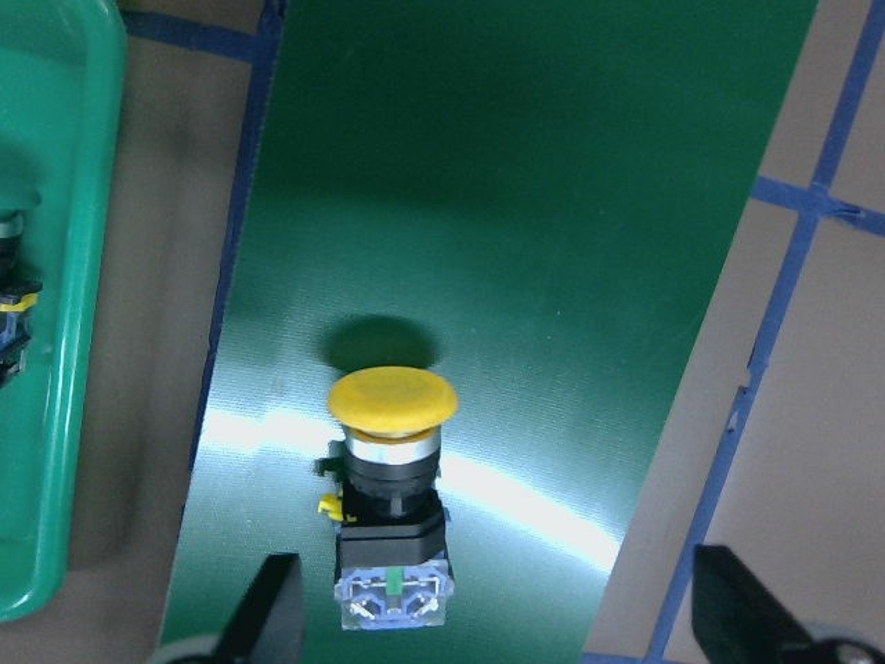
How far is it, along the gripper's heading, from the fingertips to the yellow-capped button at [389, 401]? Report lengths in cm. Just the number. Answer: 3.0
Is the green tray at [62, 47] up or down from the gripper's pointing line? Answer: up
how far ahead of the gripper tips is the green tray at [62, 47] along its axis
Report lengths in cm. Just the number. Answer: 8.7
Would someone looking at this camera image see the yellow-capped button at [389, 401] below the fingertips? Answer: no
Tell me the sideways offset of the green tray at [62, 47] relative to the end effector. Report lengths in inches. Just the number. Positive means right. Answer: -5.9
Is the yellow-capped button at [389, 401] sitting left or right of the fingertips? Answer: left
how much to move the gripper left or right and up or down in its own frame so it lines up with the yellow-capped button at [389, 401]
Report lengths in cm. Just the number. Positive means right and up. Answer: -2.8, 3.4
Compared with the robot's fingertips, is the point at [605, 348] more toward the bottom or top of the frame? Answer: top
